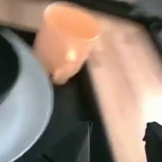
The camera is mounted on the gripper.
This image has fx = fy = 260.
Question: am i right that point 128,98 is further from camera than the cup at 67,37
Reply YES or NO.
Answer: YES.

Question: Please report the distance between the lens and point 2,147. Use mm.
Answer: 292

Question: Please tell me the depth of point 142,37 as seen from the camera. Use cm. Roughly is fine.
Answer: 64

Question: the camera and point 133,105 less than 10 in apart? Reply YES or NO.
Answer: NO.

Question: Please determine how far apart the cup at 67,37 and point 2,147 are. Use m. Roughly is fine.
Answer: 0.16

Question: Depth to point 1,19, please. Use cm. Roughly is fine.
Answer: 46

